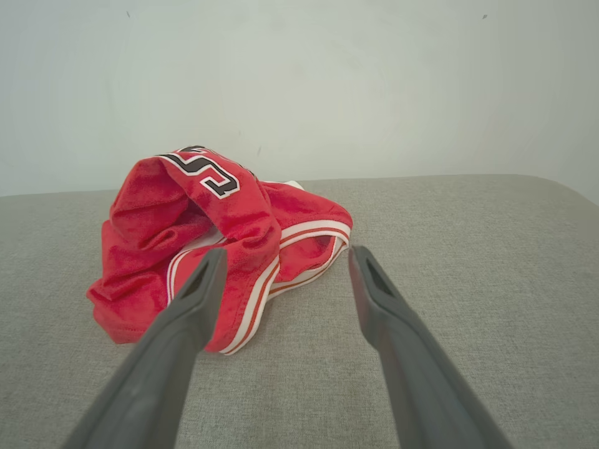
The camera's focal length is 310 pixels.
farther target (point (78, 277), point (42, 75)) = point (42, 75)
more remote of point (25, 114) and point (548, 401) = point (25, 114)
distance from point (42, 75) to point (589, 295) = 875 millimeters
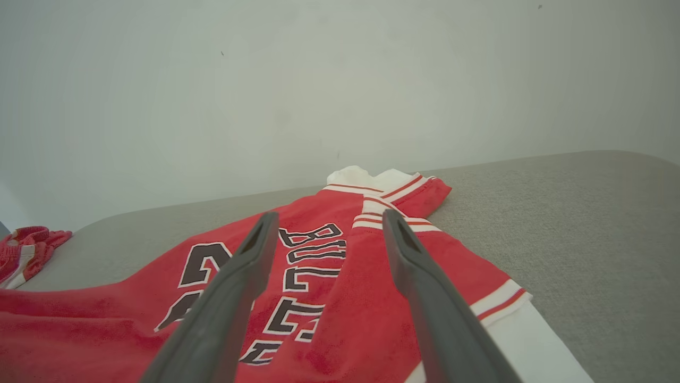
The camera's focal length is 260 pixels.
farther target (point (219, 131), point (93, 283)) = point (219, 131)
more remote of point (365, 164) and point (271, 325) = point (365, 164)
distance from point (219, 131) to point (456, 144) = 527 millimeters
